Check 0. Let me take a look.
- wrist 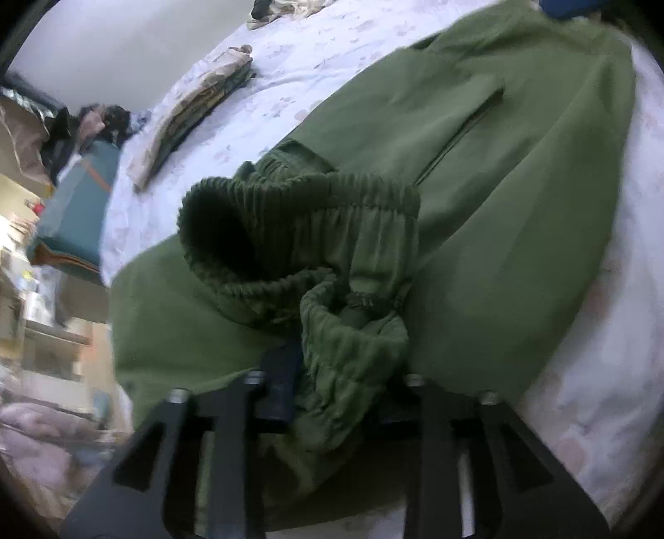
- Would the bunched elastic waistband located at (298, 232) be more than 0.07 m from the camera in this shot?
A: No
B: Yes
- B: Yes
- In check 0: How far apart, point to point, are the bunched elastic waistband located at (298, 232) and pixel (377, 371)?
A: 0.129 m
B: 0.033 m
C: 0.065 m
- C: 0.065 m
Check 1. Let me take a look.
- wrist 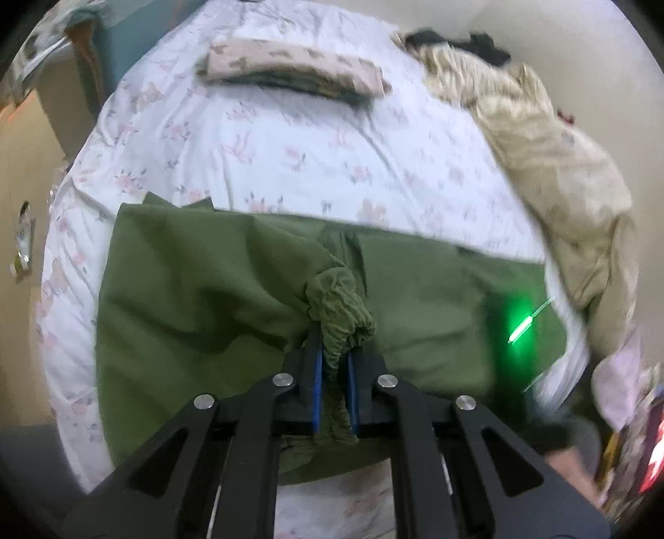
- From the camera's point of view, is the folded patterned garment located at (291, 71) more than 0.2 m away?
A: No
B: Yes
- B: Yes
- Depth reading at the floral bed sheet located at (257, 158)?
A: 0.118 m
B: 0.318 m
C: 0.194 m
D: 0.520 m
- B: 0.318 m
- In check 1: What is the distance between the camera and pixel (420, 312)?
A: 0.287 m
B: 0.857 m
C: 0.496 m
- A: 0.287 m
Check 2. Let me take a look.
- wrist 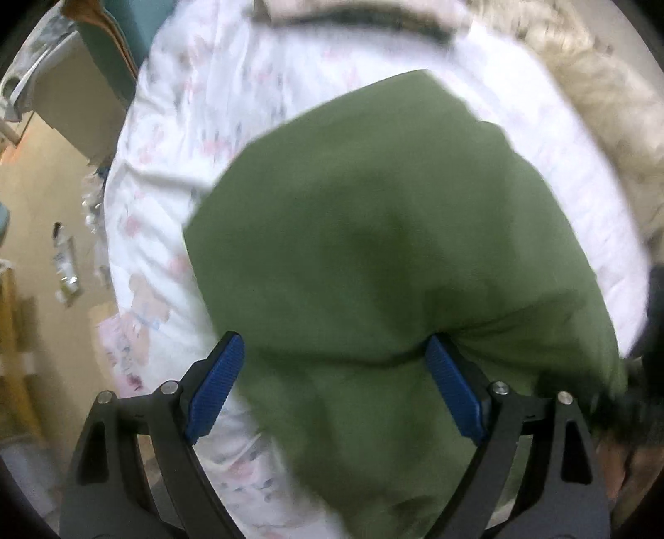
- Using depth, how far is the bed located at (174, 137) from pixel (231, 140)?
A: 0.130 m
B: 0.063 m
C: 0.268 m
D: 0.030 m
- B: 0.063 m
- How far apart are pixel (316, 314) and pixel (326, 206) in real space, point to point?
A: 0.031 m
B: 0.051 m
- B: 0.051 m
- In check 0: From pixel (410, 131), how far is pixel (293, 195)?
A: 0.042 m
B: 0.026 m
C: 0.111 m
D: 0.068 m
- C: 0.111 m
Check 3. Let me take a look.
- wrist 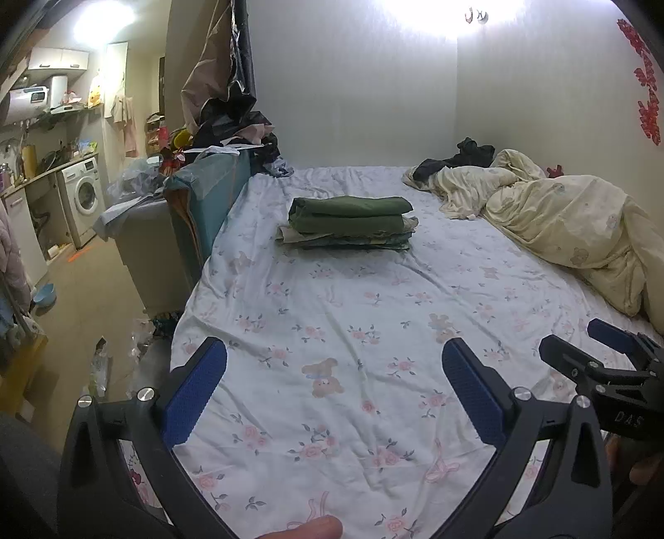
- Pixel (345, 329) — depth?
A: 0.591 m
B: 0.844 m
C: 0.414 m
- C: 0.414 m
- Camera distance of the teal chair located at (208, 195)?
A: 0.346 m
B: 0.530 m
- B: 0.530 m
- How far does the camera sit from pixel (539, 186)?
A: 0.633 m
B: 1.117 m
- A: 0.633 m
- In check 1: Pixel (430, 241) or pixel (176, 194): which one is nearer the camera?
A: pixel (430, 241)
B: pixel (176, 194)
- B: pixel (176, 194)
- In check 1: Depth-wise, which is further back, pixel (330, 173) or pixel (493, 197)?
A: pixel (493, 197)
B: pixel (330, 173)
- A: pixel (493, 197)
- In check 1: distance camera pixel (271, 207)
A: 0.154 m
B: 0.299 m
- B: 0.299 m
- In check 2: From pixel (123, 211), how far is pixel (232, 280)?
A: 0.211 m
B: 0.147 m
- B: 0.147 m
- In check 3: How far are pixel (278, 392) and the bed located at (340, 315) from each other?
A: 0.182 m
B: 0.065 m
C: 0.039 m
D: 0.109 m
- A: 0.182 m
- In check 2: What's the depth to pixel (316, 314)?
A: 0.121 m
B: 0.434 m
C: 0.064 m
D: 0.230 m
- A: 0.121 m
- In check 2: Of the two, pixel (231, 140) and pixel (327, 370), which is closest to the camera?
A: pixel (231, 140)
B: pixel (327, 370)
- B: pixel (327, 370)
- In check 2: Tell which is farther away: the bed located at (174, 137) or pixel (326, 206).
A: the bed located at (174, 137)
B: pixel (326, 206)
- A: the bed located at (174, 137)
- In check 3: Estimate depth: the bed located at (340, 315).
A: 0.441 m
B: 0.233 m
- A: 0.441 m
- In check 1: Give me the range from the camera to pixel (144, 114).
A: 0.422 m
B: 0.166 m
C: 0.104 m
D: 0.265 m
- D: 0.265 m
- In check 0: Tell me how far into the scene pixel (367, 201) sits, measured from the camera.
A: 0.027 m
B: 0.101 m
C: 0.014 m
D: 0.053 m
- B: 0.101 m
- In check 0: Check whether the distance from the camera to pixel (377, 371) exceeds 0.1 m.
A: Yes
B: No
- B: No
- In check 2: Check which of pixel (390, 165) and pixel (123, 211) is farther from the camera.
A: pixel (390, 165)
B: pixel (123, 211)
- B: pixel (123, 211)
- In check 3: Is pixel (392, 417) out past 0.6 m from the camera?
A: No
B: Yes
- A: No
